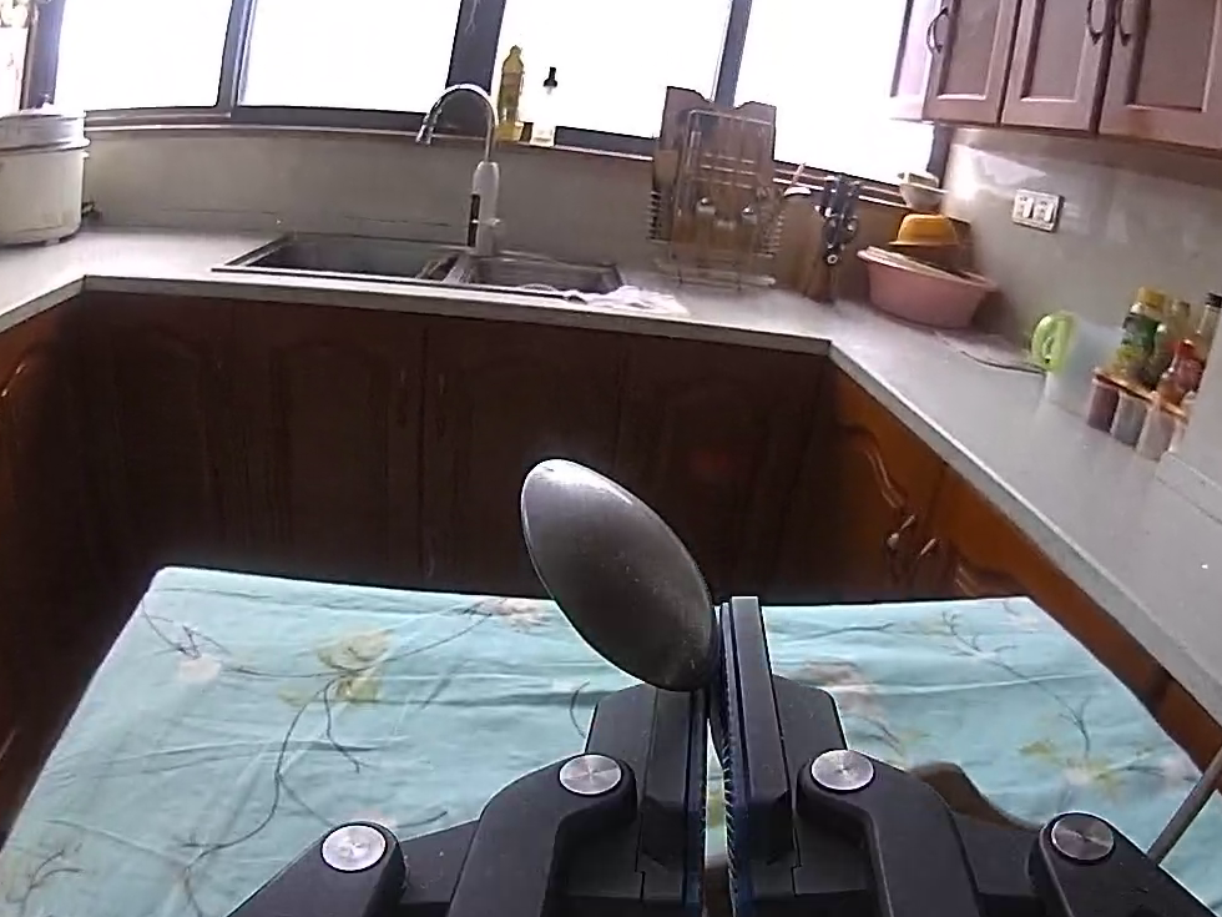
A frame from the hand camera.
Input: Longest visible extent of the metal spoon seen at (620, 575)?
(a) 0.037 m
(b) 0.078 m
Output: a
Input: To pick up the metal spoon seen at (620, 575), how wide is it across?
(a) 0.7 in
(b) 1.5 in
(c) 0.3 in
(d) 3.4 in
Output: a
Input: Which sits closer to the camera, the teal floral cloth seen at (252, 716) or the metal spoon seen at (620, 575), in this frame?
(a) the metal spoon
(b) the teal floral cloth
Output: a
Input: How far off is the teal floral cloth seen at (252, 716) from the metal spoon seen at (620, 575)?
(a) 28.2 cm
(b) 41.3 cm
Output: b
